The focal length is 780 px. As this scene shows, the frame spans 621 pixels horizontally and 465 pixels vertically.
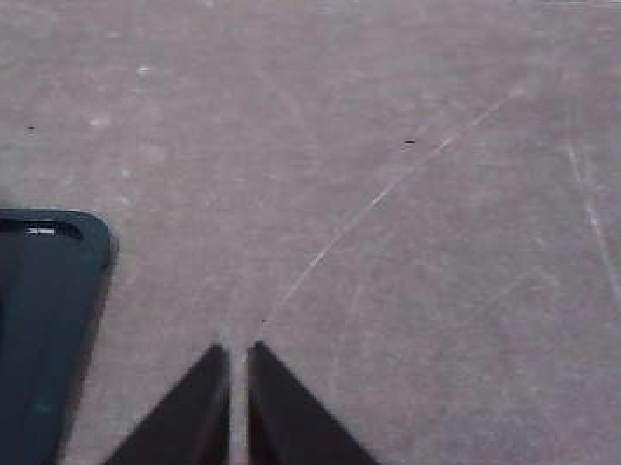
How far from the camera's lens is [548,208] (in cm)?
42.5

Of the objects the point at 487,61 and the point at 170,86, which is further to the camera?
the point at 487,61

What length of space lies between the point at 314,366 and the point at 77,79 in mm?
299

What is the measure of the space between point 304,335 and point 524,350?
88 millimetres

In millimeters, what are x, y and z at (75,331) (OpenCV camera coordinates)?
(-91, 39, 303)

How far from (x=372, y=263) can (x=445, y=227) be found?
0.053 metres

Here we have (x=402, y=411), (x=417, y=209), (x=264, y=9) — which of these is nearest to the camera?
(x=402, y=411)

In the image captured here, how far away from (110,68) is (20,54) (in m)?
0.068

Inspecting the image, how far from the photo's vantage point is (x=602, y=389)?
317mm

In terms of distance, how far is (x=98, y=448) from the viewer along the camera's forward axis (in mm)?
267

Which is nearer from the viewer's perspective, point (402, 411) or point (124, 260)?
point (402, 411)

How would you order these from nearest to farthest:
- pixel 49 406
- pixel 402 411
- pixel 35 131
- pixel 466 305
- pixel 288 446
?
pixel 288 446, pixel 49 406, pixel 402 411, pixel 466 305, pixel 35 131

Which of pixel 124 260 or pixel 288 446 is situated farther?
pixel 124 260

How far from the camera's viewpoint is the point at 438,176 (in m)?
0.441

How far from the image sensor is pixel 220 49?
57.2cm

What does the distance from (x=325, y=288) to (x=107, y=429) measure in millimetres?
117

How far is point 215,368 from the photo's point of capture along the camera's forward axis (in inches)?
4.31

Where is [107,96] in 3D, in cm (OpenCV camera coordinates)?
(-13.0, -8.7, 49.2)

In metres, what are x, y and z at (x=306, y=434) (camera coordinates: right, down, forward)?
(-0.001, 0.023, 0.092)

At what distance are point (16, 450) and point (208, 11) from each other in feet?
1.511

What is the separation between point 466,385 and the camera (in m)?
0.311

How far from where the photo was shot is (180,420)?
0.307ft

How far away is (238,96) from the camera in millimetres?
508
